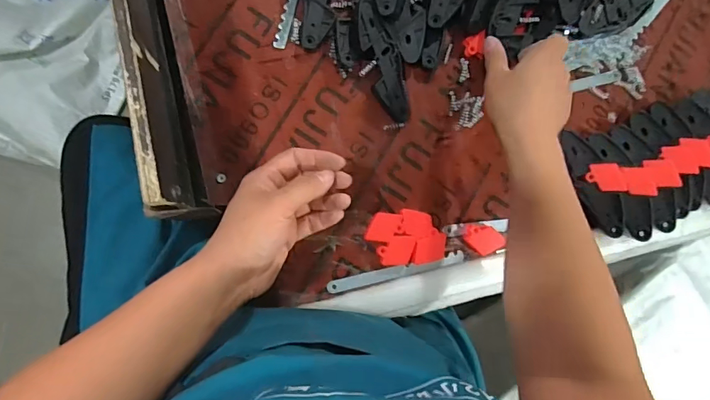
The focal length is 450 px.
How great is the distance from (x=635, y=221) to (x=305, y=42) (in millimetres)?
408

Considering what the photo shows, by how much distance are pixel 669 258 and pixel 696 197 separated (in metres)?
0.361

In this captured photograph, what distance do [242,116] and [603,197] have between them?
15.77 inches

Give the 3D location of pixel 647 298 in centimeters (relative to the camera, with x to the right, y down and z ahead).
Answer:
(50.9, 17.2, 82.3)

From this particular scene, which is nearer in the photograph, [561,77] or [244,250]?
[244,250]

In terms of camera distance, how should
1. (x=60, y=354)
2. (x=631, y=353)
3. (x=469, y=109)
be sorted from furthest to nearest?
(x=469, y=109), (x=631, y=353), (x=60, y=354)

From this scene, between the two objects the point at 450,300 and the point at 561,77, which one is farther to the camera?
the point at 450,300

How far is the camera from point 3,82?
0.980 m

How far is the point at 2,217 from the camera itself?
1096mm

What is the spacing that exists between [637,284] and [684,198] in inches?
14.11

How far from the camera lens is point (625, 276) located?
2.723ft

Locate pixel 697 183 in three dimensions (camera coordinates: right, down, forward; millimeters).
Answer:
(382, -19, 528)

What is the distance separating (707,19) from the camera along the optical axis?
0.576 meters

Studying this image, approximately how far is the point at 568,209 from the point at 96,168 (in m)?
0.459

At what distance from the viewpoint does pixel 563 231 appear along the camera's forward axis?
37.6 cm

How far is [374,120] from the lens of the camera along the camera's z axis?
486 mm

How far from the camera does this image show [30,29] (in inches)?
38.68

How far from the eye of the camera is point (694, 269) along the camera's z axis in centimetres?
85.6

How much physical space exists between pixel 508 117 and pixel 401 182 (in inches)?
5.10

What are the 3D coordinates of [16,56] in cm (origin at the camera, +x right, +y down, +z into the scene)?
(-76.0, -32.2, 97.4)

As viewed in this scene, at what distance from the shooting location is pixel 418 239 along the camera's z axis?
47.2cm

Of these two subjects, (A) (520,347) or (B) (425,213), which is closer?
(A) (520,347)

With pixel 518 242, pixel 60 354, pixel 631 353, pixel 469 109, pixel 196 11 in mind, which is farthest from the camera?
pixel 469 109
